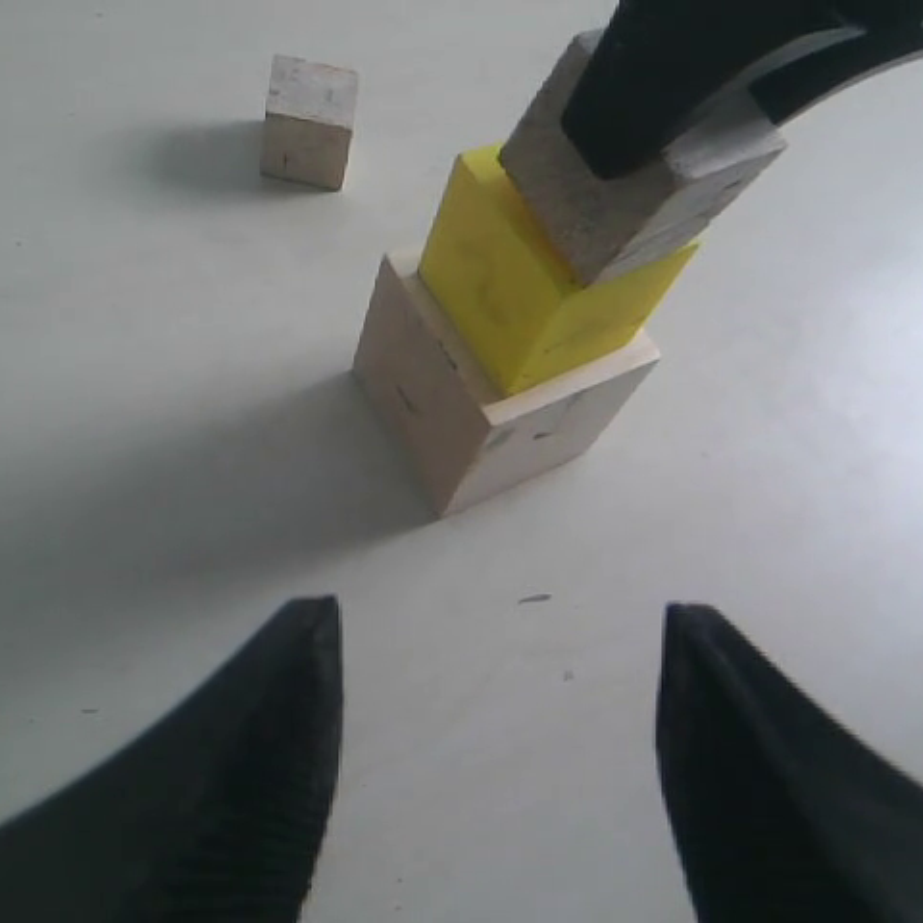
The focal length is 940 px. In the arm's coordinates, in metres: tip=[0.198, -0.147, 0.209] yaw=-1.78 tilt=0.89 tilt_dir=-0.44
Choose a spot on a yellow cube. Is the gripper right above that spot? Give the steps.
Yellow cube: at (495, 274)
Spot straight below the gripper: (312, 838)
Error right in the picture ≈ 0.029 m
Error up in the picture ≈ 0.155 m
Picture right, in the arm's axes = (cos(yaw), sin(yaw)) = (cos(-1.78), sin(-1.78)) = (-0.208, -0.978)
Picture up, in the arm's axes = (-sin(yaw), cos(yaw)) = (0.978, -0.208)
Move = error right × picture right + error up × picture up = 0.029 × (-0.208, -0.978) + 0.155 × (0.978, -0.208) = (0.146, -0.061) m
New position = tip + move = (0.198, -0.147) + (0.146, -0.061) = (0.344, -0.208) m
Length of the move = √(0.146² + (-0.061)²) = 0.158 m
Lined up (within 0.02 m)? 0.158 ≥ 0.02, so no
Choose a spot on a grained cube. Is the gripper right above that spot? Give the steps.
Grained cube: at (610, 225)
Spot straight below the gripper: (312, 838)
Error right in the picture ≈ 0.049 m
Error up in the picture ≈ 0.141 m
Picture right, in the arm's axes = (cos(yaw), sin(yaw)) = (cos(-1.78), sin(-1.78)) = (-0.208, -0.978)
Picture up, in the arm's axes = (-sin(yaw), cos(yaw)) = (0.978, -0.208)
Move = error right × picture right + error up × picture up = 0.049 × (-0.208, -0.978) + 0.141 × (0.978, -0.208) = (0.128, -0.077) m
New position = tip + move = (0.198, -0.147) + (0.128, -0.077) = (0.326, -0.224) m
Length of the move = √(0.128² + (-0.077)²) = 0.149 m
Lined up (within 0.02 m)? 0.149 ≥ 0.02, so no
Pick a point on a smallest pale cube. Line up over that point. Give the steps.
Smallest pale cube: at (310, 100)
Spot straight below the gripper: (312, 838)
Error right in the picture ≈ -0.034 m
Error up in the picture ≈ 0.300 m
Picture right, in the arm's axes = (cos(yaw), sin(yaw)) = (cos(-1.78), sin(-1.78)) = (-0.208, -0.978)
Picture up, in the arm's axes = (-sin(yaw), cos(yaw)) = (0.978, -0.208)
Move = error right × picture right + error up × picture up = -0.034 × (-0.208, -0.978) + 0.300 × (0.978, -0.208) = (0.300, -0.029) m
New position = tip + move = (0.198, -0.147) + (0.300, -0.029) = (0.498, -0.176) m
Length of the move = √(0.300² + (-0.029)²) = 0.301 m
Already lined up (within 0.02 m)? 0.301 ≥ 0.02, so no
